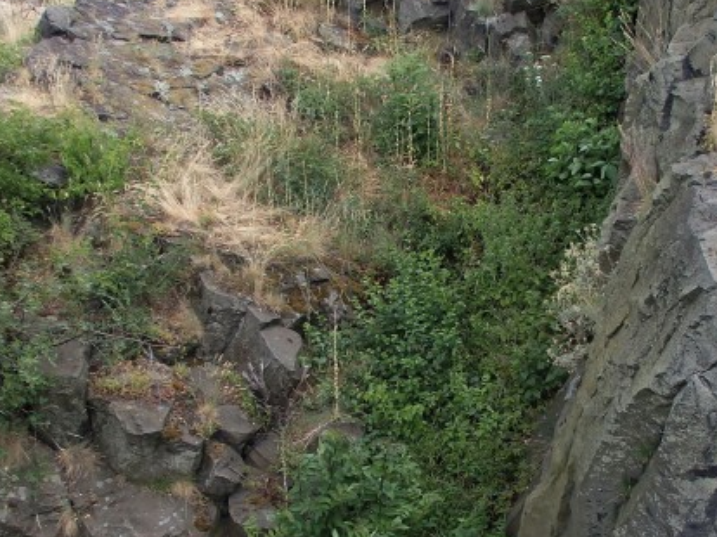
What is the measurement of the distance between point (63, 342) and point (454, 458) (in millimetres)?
2925

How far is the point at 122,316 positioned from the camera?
6.64m

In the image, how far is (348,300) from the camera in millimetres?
7236

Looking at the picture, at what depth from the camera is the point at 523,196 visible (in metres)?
7.68

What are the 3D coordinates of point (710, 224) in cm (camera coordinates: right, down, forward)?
(159, -20, 371)

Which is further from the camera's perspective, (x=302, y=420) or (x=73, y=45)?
(x=73, y=45)

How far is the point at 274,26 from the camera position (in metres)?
10.6

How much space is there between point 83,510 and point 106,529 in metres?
0.24

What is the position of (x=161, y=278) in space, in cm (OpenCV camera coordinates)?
(-149, 9, 693)

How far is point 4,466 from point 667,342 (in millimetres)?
4577

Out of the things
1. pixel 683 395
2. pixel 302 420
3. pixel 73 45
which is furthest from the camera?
pixel 73 45

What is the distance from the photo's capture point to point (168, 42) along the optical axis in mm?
9921

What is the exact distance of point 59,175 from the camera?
736 cm

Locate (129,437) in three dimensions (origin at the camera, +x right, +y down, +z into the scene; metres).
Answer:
(-1.58, 1.20, 6.22)

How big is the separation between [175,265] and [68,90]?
2.59 metres

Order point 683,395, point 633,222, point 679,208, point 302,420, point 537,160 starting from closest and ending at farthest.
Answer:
1. point 683,395
2. point 679,208
3. point 633,222
4. point 302,420
5. point 537,160

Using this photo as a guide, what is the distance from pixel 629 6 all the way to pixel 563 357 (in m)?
4.44

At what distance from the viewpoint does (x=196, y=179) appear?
25.2 feet

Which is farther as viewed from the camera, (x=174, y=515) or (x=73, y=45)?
(x=73, y=45)

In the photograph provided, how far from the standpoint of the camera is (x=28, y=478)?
240 inches

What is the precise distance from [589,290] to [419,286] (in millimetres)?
1685

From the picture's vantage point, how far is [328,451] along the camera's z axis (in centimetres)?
558
